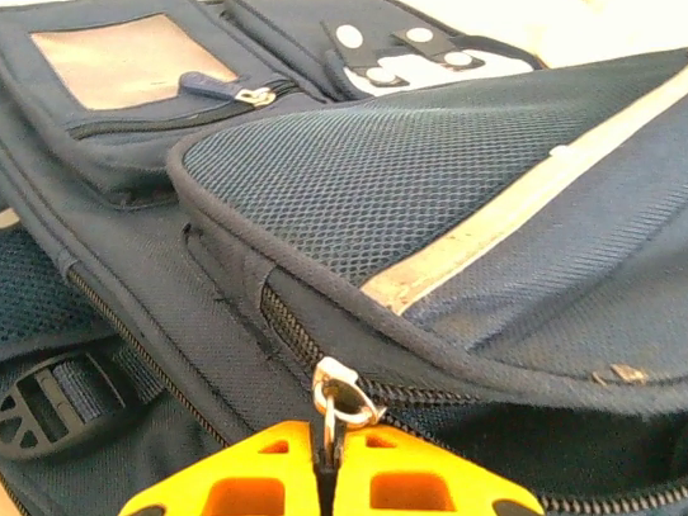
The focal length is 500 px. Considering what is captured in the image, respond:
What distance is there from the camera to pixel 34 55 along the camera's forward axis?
21.3 centimetres

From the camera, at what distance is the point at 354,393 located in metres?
0.08

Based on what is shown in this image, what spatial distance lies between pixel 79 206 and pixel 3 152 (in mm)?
48

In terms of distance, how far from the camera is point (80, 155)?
0.17 m

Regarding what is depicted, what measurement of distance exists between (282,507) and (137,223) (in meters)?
0.11

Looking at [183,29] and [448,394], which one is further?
[183,29]

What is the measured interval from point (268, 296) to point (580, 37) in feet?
1.92

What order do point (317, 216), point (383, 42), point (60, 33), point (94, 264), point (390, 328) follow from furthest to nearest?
point (383, 42), point (60, 33), point (94, 264), point (317, 216), point (390, 328)

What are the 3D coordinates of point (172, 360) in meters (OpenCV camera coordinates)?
(-0.045, 0.027, 0.127)

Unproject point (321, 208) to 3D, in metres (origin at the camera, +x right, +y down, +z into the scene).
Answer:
(-0.005, -0.010, 0.104)

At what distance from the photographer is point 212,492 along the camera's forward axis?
6.7 cm

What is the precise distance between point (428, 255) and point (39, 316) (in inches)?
6.33

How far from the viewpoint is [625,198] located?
11.0cm

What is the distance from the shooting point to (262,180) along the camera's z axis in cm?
11.0

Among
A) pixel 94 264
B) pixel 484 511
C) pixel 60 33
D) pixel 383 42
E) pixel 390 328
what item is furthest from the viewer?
pixel 383 42

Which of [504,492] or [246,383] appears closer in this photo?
[504,492]

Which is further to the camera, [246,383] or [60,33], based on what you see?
[60,33]

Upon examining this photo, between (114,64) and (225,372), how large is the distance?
0.18m

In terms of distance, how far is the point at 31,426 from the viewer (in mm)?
166

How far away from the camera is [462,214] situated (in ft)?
0.34

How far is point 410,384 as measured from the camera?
8.1cm

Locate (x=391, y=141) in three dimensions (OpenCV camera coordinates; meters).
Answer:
(0.011, -0.028, 0.121)

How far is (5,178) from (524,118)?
6.91 inches
